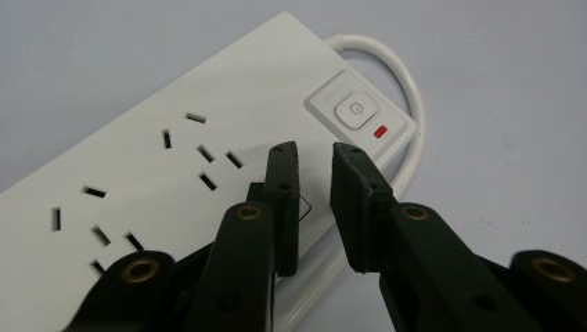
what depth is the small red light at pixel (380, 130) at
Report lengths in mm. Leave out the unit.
125
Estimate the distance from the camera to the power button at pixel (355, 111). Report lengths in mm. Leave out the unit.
126
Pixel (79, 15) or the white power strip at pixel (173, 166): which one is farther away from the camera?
pixel (79, 15)
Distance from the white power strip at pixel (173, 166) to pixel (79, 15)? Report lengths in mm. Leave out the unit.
115
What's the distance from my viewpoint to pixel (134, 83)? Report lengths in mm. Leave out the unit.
147
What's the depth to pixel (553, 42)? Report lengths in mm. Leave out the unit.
197
